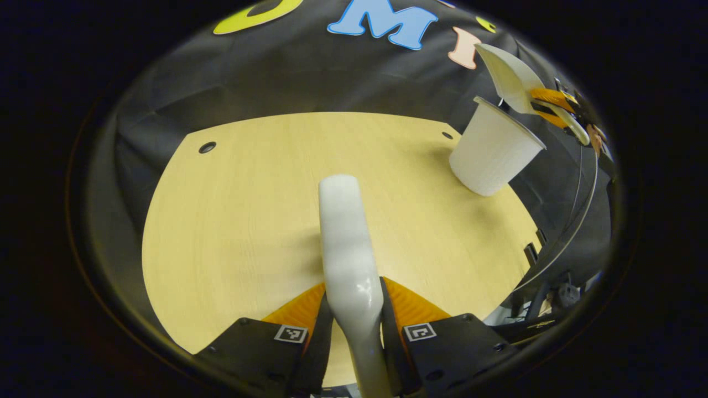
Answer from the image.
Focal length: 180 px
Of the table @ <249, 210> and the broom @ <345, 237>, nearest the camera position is the broom.
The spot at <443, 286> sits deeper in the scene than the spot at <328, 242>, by 11.2 centimeters.
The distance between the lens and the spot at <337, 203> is 13.6 centimeters.
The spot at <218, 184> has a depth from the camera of 27.7 centimeters.
